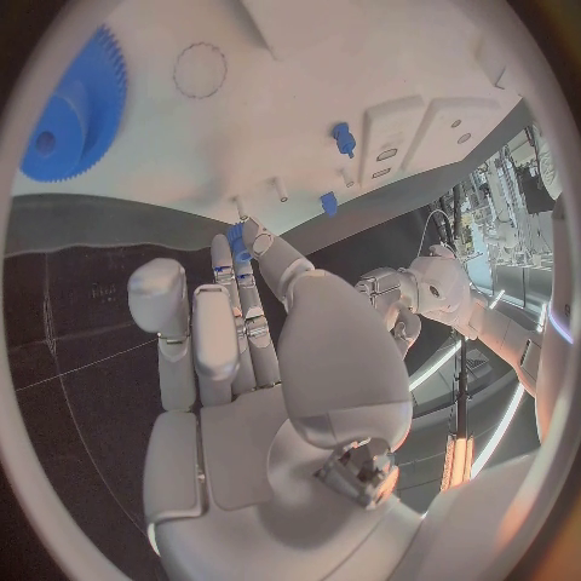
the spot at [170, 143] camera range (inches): 2.5
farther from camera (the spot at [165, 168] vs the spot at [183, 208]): spot at [183, 208]
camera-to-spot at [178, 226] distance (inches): 5.8
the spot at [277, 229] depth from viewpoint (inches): 10.9
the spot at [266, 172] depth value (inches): 5.0
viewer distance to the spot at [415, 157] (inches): 5.3
